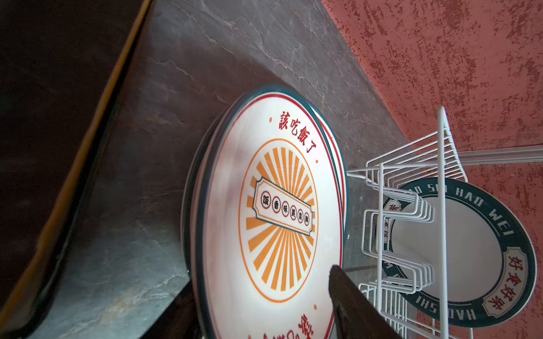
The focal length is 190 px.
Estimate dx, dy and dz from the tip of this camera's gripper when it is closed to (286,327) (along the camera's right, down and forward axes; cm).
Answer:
(1.4, 5.8, 4.5)

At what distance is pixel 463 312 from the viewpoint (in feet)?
0.766

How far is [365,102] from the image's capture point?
0.352 metres

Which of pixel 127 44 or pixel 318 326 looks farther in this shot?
pixel 318 326

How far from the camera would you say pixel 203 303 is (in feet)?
0.264

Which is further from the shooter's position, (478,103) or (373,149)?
(478,103)

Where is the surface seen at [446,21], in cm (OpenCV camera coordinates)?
(25.9, -20.1, 27.8)

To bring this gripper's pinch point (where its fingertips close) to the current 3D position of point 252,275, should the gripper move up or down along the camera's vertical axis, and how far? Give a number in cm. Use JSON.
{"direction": "down", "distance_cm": 1.9}

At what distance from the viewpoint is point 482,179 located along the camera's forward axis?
569 millimetres

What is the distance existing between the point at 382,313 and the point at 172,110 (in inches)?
10.18

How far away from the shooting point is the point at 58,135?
75 millimetres

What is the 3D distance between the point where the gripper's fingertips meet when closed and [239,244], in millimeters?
39

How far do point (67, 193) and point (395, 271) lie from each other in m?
0.406

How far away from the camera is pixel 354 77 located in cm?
32.4

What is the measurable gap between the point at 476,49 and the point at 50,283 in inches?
20.74

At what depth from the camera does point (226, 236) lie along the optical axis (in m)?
0.119

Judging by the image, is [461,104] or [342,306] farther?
[461,104]

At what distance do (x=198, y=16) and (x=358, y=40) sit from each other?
11.99 inches

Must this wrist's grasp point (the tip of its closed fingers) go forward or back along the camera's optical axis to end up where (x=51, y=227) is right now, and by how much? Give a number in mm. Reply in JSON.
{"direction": "back", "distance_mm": 23}

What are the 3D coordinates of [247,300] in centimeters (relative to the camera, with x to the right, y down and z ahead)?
(-1.4, 7.9, 12.1)

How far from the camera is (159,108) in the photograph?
0.124 m

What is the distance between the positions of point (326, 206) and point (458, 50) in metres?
0.343

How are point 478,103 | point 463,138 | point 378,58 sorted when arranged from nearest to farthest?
1. point 378,58
2. point 478,103
3. point 463,138

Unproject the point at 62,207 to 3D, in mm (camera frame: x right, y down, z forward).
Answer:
(-81, 14, 75)

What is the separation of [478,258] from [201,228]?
33.6 centimetres

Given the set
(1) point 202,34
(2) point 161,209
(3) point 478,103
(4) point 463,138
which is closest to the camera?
(2) point 161,209

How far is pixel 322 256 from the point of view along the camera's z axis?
19.9 centimetres
